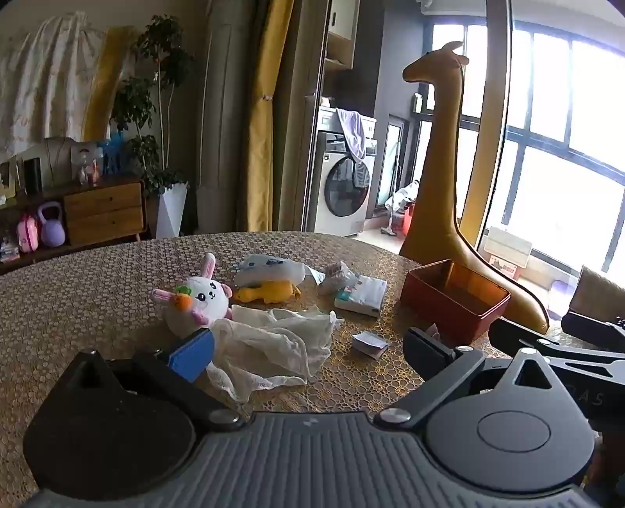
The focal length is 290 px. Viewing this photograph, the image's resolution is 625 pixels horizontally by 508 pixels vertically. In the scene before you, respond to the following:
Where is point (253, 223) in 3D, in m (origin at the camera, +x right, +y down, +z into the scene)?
(-0.347, -0.227, 1.794)

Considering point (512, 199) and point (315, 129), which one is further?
point (512, 199)

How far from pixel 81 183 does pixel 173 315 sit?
61.95 inches

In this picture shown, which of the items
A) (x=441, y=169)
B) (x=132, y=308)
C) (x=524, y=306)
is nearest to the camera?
(x=132, y=308)

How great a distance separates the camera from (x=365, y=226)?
8.488 feet

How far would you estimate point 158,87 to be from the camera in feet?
4.471

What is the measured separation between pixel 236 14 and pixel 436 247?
5.683 ft

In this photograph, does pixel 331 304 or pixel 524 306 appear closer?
pixel 331 304

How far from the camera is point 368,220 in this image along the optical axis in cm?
259.2

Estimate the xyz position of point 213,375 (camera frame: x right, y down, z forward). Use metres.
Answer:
(-0.119, 0.143, 0.330)

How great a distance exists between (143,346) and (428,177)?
0.964 m

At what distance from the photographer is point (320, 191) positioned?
196.1 centimetres

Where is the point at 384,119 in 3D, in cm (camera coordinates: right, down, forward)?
(64.9, -120.7, 225.3)

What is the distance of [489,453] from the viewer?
42mm

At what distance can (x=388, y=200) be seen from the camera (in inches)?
108.01

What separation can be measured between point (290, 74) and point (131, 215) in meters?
1.254

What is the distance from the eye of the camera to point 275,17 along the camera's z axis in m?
1.245

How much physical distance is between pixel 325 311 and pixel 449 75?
876 millimetres

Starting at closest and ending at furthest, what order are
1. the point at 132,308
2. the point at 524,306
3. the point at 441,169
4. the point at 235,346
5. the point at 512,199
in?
the point at 235,346 < the point at 132,308 < the point at 524,306 < the point at 441,169 < the point at 512,199

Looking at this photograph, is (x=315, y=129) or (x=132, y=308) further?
(x=315, y=129)

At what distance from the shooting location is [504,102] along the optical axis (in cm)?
81.5

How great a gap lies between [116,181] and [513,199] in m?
3.014

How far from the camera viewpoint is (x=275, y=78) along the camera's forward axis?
1494 mm
